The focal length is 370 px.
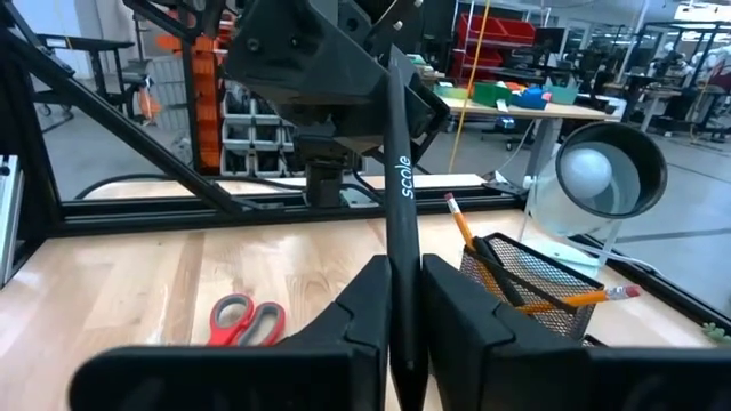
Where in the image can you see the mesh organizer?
(528, 284)

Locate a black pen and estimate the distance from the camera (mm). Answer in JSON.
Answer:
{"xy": [399, 195], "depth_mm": 116}

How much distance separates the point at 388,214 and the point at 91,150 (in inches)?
133.91

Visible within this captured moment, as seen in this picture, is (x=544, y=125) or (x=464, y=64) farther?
(x=464, y=64)

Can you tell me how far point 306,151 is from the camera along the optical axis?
520 millimetres

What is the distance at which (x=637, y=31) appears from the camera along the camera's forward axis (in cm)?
403.5

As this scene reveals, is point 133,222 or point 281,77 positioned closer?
point 281,77

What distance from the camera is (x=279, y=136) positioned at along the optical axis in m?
2.020

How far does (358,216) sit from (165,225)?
269 mm

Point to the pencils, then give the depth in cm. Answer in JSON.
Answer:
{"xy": [474, 247], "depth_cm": 32.6}

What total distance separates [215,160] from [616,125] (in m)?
2.116

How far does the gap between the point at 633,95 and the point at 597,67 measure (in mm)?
501

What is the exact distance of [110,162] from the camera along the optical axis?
2569mm

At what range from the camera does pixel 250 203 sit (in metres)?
0.521

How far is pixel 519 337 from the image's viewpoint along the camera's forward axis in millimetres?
60

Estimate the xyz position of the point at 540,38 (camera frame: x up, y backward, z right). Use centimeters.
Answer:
(187.8, -405.1, 191.9)

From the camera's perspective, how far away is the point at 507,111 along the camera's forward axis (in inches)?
89.40

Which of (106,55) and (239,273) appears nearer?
(239,273)

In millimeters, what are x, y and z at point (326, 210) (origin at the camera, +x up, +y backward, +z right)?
(-4, -555, -62)

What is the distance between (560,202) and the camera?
41.1cm
